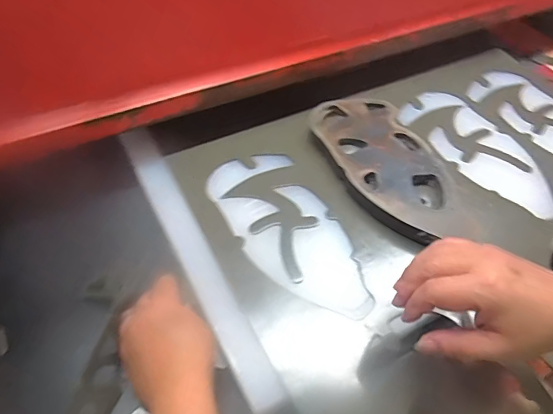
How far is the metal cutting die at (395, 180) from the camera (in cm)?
51.8
